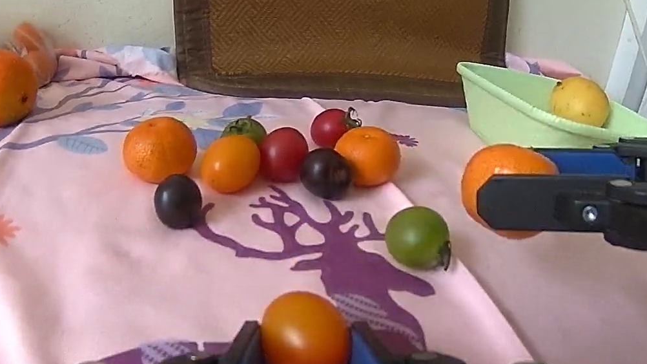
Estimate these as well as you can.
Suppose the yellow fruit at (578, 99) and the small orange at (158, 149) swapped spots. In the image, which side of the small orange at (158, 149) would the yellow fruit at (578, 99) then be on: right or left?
left
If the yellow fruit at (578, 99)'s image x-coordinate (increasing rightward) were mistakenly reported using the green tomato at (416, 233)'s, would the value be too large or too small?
too small
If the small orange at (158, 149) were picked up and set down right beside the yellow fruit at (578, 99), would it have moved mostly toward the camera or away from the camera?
away from the camera
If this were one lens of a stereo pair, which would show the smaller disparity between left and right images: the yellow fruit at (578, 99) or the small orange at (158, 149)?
the yellow fruit
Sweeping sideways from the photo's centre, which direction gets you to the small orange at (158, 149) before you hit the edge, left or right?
left
